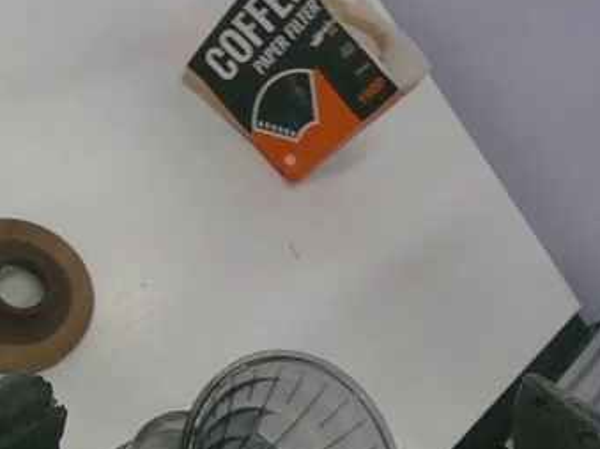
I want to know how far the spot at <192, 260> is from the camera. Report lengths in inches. That's 22.4 inches.
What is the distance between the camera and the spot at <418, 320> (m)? Depth: 0.674 meters.
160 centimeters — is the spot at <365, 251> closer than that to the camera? yep
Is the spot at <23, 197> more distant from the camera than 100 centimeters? nope
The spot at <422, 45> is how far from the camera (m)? The spot at <422, 45> sits about 0.873 meters away.
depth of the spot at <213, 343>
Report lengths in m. I'd say 0.548 meters.
